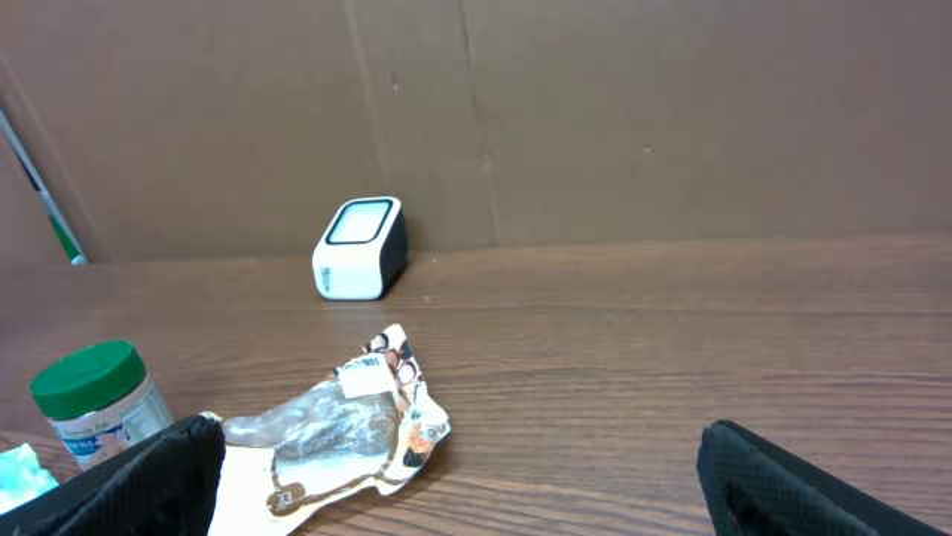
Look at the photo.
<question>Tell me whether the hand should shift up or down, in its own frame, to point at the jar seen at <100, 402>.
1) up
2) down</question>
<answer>2</answer>
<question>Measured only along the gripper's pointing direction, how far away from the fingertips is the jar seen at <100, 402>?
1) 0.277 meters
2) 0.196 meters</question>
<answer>2</answer>
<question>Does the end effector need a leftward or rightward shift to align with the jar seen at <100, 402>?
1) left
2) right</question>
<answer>1</answer>
